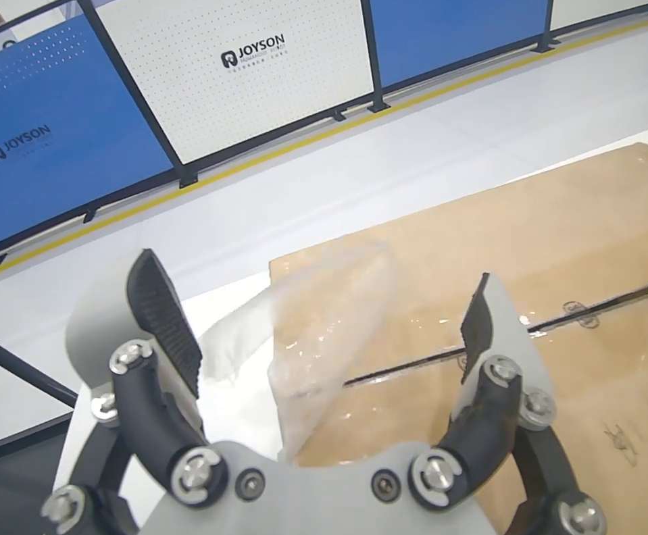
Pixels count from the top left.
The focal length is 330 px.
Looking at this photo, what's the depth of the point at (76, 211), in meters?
Looks like 2.18 meters.
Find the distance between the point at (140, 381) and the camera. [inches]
Its depth is about 3 inches.
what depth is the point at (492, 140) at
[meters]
Around 1.74 meters.
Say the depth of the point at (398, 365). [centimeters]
Maybe 16 centimeters.
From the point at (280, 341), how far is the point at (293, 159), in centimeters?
About 210 centimeters, straight-line.
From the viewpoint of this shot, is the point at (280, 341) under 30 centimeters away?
yes
